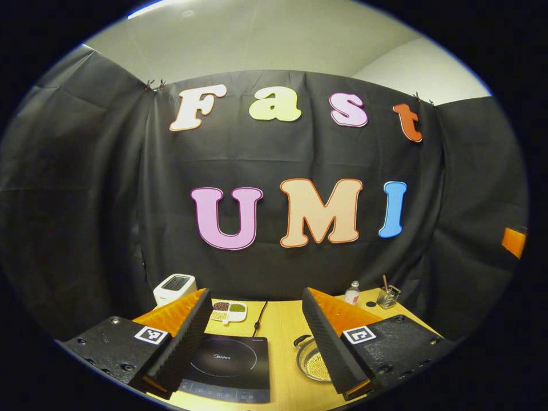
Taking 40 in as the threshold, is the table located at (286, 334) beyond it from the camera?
no
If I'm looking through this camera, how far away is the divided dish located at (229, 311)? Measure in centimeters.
56.6 cm
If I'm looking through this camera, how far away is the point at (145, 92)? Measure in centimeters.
63.0 cm
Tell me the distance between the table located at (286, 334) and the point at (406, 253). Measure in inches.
28.4 in
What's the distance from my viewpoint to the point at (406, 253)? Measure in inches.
28.6 in
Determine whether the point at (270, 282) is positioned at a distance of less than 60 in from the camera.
yes
